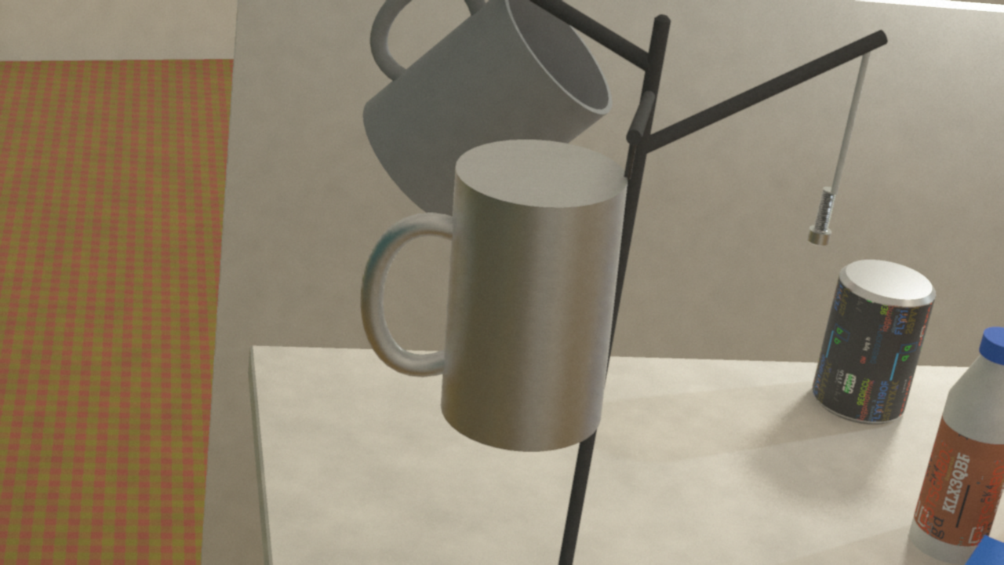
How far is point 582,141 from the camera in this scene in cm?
159.9

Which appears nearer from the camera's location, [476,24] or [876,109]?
[476,24]

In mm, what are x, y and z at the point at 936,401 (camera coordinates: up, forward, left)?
(-95, 1395, -349)

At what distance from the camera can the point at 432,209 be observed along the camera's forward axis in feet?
3.153

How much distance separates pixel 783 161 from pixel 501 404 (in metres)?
0.978

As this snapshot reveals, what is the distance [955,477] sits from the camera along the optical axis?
3.813 ft

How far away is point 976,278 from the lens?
174.3 centimetres

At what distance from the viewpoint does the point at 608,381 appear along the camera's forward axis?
1.353 meters

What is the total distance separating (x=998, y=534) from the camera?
4.031 feet

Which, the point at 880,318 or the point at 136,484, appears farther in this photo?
the point at 136,484

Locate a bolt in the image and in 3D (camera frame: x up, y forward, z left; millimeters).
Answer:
(820,228), at (30, 967, -177)

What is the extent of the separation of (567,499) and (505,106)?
0.369 meters

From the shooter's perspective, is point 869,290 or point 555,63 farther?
point 869,290

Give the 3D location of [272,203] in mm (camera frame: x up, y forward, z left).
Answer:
(71, 1574, 208)

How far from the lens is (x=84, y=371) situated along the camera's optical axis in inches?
106.70

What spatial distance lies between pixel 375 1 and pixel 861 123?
0.478 m

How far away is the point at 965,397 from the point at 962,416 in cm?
1.3

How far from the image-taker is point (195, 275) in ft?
10.005
